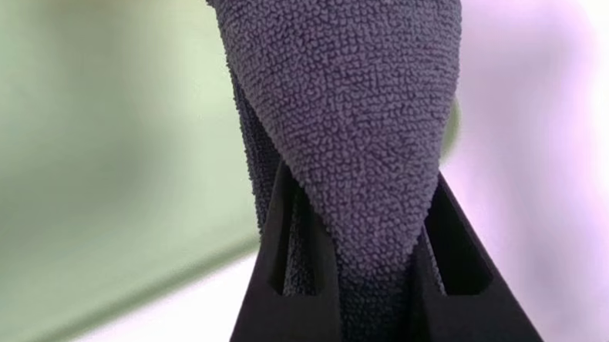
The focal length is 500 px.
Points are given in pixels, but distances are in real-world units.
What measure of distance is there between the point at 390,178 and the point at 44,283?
8.70 inches

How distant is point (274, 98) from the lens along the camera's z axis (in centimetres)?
9.6

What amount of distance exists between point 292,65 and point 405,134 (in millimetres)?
25

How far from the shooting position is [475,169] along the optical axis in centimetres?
31.1

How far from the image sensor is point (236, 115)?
10.80 inches

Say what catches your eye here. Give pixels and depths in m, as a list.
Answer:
- rolled dark grey cloth (338, 35): 0.091 m

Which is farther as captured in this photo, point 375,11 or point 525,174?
point 525,174

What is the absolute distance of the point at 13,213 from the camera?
0.25 m

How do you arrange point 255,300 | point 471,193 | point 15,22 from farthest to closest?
point 471,193 → point 15,22 → point 255,300

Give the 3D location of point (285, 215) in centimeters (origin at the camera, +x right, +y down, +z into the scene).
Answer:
(-0.4, 0.9, 10.1)

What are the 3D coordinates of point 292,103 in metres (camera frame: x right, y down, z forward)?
(-0.002, -0.013, 0.094)

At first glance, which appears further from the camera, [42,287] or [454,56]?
[42,287]

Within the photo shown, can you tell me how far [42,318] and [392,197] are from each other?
0.738 feet

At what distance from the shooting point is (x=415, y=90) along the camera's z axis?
93 millimetres

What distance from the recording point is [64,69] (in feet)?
0.83

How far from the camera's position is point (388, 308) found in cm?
9.7

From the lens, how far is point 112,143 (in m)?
0.26

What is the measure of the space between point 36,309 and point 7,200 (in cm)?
5.6
